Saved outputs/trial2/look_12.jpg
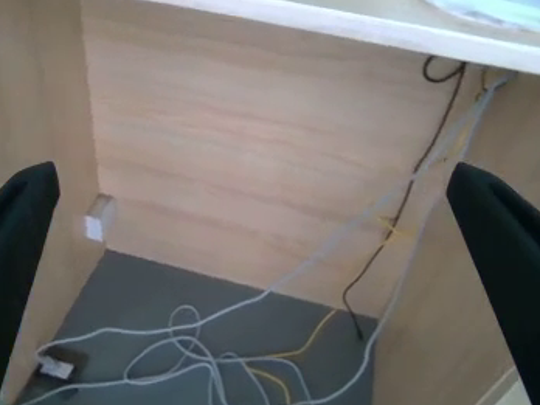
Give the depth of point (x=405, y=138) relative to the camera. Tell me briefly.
Around 95.0 centimetres.
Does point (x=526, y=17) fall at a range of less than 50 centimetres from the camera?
Yep
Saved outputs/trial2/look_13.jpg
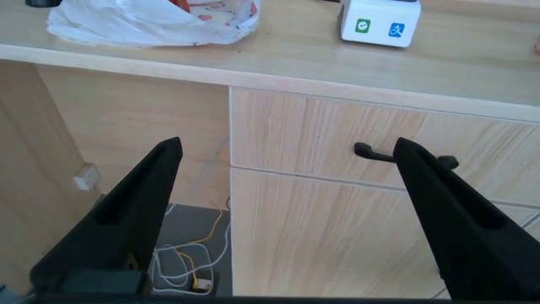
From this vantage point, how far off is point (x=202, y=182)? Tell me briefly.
The depth is 112.8 centimetres.
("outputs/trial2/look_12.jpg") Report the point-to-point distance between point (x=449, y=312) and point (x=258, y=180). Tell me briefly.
~44.3 centimetres
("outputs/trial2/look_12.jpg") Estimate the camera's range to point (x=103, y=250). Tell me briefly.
The depth is 127.3 centimetres.
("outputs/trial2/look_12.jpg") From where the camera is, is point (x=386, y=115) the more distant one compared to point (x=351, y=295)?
Nope
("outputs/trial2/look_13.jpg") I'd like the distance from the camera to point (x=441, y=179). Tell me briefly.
It's about 10.3 centimetres away.
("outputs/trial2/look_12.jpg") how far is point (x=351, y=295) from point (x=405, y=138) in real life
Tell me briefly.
Around 44.9 centimetres.
